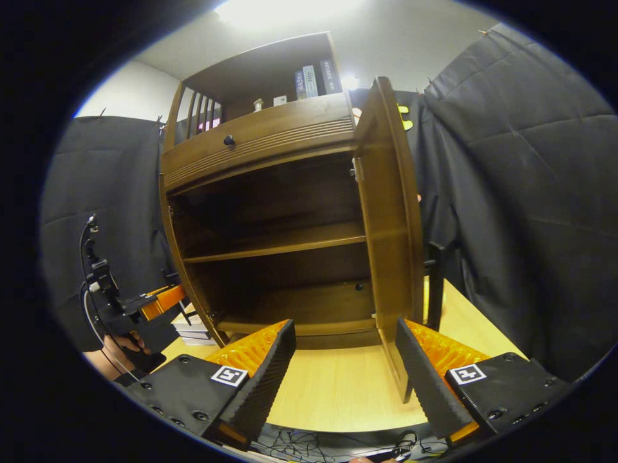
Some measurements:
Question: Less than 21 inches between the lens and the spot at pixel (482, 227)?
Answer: no

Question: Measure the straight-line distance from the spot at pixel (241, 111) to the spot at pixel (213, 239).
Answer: About 25.8 inches.

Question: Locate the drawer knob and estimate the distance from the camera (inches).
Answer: (228, 139), 17.3 inches

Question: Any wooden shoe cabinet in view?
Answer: yes

